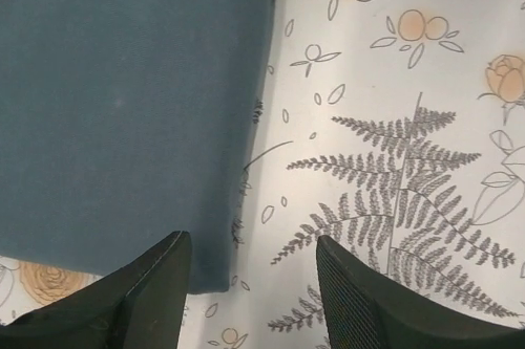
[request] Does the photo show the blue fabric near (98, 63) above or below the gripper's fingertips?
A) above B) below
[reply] A) above
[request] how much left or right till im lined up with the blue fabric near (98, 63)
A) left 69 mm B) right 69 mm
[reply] A) left 69 mm
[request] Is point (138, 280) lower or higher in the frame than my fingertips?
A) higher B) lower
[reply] B) lower
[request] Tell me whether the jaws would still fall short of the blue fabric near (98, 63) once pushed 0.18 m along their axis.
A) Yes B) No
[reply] B) No
